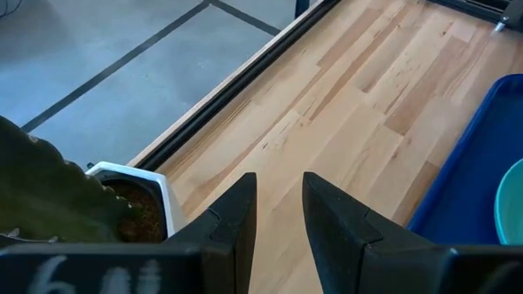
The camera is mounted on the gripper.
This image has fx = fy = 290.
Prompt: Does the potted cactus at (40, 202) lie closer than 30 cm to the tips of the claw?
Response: yep

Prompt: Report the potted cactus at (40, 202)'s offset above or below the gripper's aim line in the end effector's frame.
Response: 4.2 cm down

